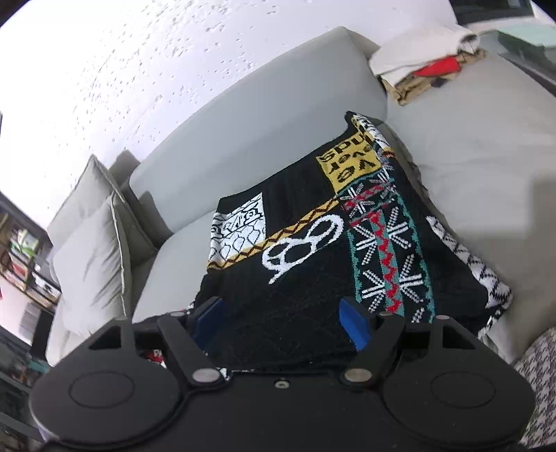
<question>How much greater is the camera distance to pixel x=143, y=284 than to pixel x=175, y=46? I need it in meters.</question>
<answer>0.242m</answer>
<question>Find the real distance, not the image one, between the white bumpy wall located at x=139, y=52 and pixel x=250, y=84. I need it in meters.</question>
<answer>0.431m</answer>
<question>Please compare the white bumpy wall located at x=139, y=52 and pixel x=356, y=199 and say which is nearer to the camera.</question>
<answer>pixel x=356, y=199</answer>
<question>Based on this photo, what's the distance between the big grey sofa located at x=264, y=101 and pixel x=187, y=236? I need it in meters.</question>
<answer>0.476m</answer>
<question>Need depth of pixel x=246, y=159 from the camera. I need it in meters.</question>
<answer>0.694m</answer>
